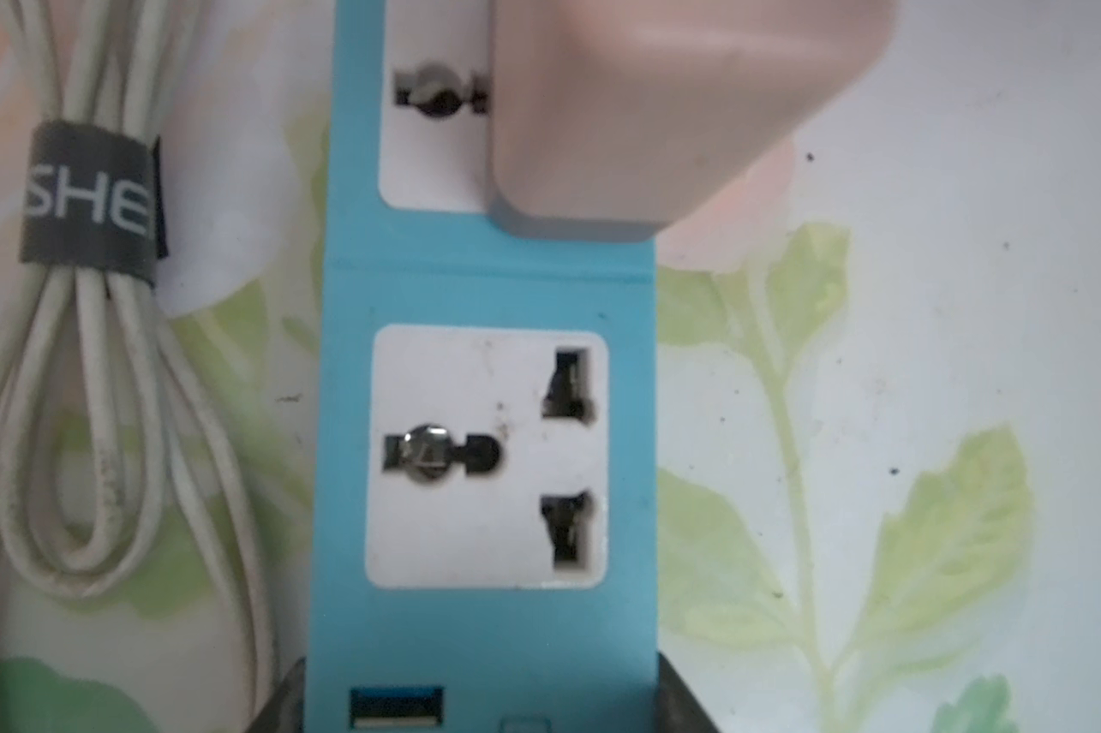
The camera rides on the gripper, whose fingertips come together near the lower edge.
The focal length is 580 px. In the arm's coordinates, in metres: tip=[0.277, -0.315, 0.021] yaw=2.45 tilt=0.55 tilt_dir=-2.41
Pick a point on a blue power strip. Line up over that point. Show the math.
Blue power strip: pixel (481, 697)
Where the gripper would land: (485, 691)
Offset right in the image ≈ -0.002 m
Offset up in the image ≈ 0.007 m
Image right, in the arm's axes = (cos(yaw), sin(yaw)) = (cos(2.45), sin(2.45)) = (-0.770, 0.638)
Image up, in the arm's axes = (-sin(yaw), cos(yaw)) = (-0.638, -0.770)
Move = offset right · image right + offset up · image up = -0.002 · (-0.770, 0.638) + 0.007 · (-0.638, -0.770) = (-0.003, -0.007) m
Target = tip + move = (0.277, -0.315) + (-0.003, -0.007) = (0.274, -0.322) m
Distance to move = √((-0.003)² + (-0.007)²) = 0.008 m
Lined up before the move (within 0.02 m)? 0.008 < 0.02, so yes
